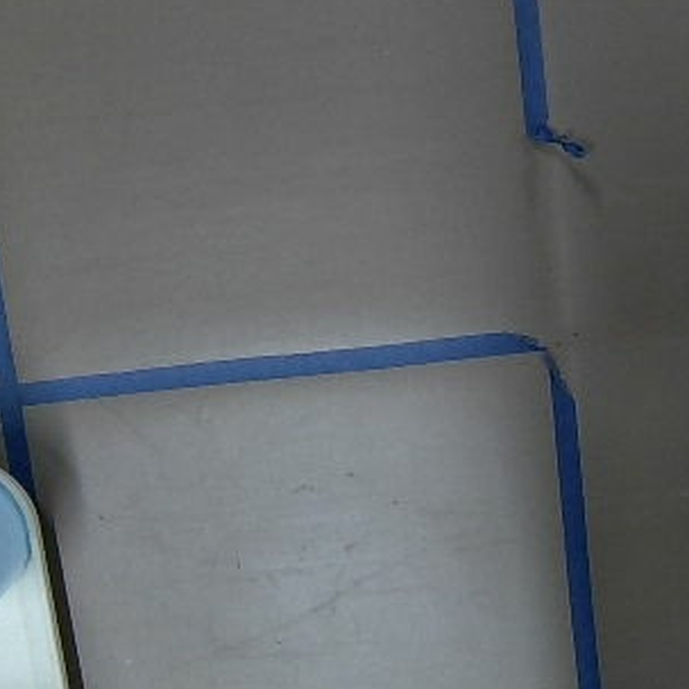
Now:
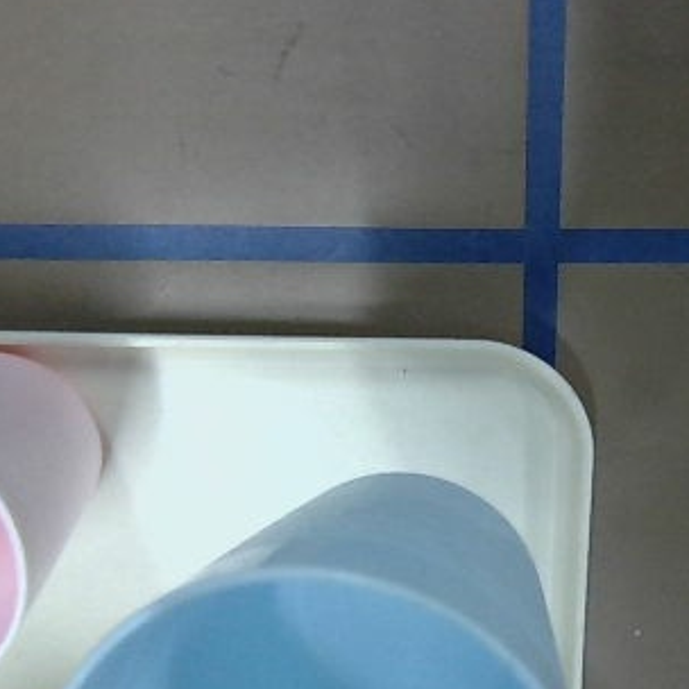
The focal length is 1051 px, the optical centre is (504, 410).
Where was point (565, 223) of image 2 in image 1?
[20, 380]
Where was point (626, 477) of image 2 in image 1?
[97, 546]
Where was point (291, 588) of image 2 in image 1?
out of view
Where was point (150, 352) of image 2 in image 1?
out of view
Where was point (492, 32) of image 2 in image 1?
out of view
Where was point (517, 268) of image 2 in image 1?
out of view
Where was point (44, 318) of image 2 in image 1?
out of view
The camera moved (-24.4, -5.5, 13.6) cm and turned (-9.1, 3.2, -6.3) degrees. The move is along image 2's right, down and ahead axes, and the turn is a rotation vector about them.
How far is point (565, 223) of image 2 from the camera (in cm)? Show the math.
Match in image 1: (20, 380)
Lens distortion: small
Corrected for the turn = (20, 380) rotated by (9.1, -3.2, 6.3) degrees = (-49, 148)
Disparity in x = -49 - 565 = -614 px
Pixels from centre = -49 - 504 = -553 px
Depth = (focal length * move right - pixels from centre * move ahead) / disparity = (1051 * (-24.4) - (-553) * 13.6) / (-614) = (-25644.4 - (-7520.8)) / (-614) = -18123.6 / (-614) = 29.5 cm
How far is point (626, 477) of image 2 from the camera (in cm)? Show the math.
Match in image 1: (97, 546)
Lens distortion: small
Corrected for the turn = (97, 546) rotated by (9.1, -3.2, 6.3) degrees = (26, 330)
Disparity in x = 26 - 626 = -600 px
Pixels from centre = 26 - 504 = -478 px
Depth = (focal length * move right - pixels from centre * move ahead) / disparity = (1051 * (-24.4) - (-478) * 13.6) / (-600) = (-25644.4 - (-6500.8)) / (-600) = -19143.6 / (-600) = 31.9 cm
